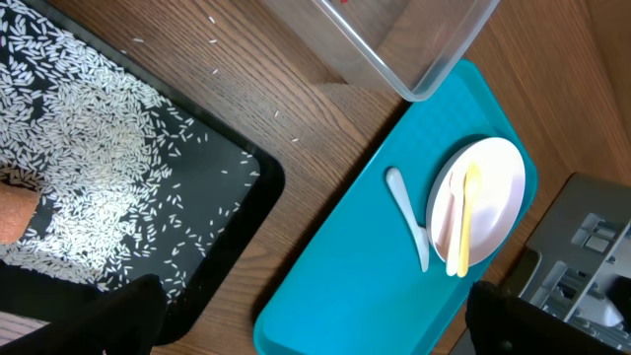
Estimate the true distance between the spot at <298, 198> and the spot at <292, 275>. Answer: about 8.8 cm
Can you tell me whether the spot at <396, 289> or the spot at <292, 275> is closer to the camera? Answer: the spot at <292, 275>
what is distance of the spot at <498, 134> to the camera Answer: about 44.0 cm
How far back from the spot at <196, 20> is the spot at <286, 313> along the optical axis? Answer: about 11.3 cm
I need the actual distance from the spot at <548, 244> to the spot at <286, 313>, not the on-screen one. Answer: about 45.9 cm
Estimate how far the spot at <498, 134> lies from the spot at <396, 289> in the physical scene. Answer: about 25.5 cm
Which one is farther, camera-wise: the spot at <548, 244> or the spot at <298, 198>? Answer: the spot at <548, 244>
